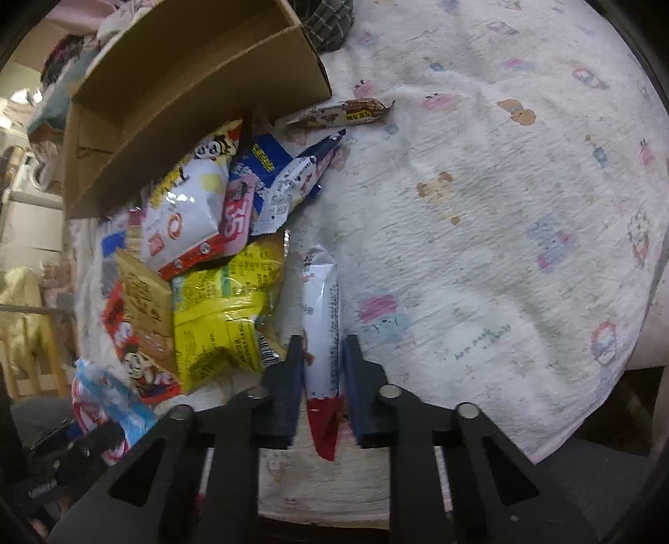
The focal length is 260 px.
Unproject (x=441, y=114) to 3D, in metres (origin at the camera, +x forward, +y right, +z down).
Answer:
(0.128, 0.075, -0.105)

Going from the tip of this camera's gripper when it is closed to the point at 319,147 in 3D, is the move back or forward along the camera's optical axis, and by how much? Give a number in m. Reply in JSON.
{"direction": "forward", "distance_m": 0.023}

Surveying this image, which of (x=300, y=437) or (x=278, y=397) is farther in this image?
(x=300, y=437)

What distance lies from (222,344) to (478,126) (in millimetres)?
188

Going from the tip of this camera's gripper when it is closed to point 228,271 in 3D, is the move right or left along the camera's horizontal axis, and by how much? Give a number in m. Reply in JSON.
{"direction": "left", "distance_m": 0.053}

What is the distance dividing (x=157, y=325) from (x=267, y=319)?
0.092 m

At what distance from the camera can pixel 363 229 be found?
142 mm

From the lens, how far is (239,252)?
0.140 meters

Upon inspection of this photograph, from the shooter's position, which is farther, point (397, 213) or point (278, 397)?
point (397, 213)

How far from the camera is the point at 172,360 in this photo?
172 mm

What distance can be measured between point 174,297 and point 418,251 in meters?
0.145

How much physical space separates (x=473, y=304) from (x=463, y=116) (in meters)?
0.113

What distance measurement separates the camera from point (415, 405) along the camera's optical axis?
7.2 centimetres

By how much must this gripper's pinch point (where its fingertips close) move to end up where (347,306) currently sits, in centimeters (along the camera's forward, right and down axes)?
(0.8, 1.1, -2.2)

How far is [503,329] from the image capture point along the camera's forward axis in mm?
102

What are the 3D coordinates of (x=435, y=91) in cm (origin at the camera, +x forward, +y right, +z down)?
(13.5, 7.9, -13.2)

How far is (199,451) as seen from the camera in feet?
0.199

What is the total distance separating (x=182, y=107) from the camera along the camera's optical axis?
0.122 metres

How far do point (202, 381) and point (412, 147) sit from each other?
194 mm

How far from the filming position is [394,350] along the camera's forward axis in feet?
0.403

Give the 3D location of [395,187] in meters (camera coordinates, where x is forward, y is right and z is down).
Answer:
(0.137, 0.040, -0.052)

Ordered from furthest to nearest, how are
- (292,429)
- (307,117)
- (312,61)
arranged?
1. (307,117)
2. (312,61)
3. (292,429)

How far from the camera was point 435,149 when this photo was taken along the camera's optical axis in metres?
0.127

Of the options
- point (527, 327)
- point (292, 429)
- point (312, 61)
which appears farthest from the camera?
point (312, 61)

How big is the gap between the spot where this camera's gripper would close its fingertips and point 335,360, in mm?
18

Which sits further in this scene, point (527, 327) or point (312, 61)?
point (312, 61)

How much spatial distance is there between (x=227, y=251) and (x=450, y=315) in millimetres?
122
